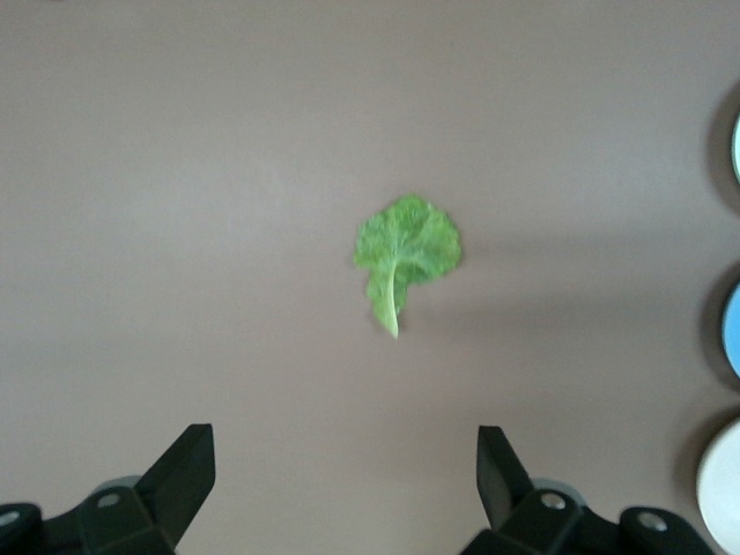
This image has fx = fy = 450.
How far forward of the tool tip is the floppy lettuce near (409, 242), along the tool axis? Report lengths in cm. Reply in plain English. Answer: In the pointing direction, the distance still to close between the jaws and the floppy lettuce near (409, 242) is 40.1 centimeters.
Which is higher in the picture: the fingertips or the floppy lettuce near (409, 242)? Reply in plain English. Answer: In the picture, the floppy lettuce near (409, 242) appears higher than the fingertips.
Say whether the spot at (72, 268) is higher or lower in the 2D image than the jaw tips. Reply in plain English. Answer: The spot at (72, 268) is higher in the 2D image.
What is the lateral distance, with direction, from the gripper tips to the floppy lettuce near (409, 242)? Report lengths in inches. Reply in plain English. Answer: Lining my fingers up with the floppy lettuce near (409, 242) takes a sideways move of 2.1 inches right.
